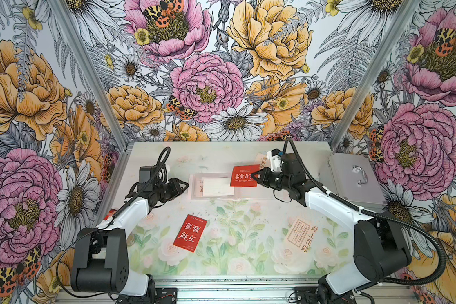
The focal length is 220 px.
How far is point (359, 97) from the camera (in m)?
1.030
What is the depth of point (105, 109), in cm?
106.5
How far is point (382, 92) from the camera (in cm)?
91.2
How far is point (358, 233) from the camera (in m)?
0.466
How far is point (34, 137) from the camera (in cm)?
66.9
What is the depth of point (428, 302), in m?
0.714
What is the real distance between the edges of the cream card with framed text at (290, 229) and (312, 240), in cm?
9.0
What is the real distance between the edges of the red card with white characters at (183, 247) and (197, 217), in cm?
13.6
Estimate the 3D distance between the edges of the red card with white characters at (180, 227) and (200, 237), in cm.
9.4
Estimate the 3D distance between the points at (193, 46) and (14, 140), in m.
0.669
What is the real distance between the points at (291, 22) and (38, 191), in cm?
104.2
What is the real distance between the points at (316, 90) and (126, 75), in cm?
86.7
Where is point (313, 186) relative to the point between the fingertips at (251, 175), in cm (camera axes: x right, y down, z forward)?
14.6, 2.1, -24.3
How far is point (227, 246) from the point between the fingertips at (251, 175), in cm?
30.0
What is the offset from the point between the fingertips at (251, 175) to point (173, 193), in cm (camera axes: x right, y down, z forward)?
-29.7, 6.2, -8.1
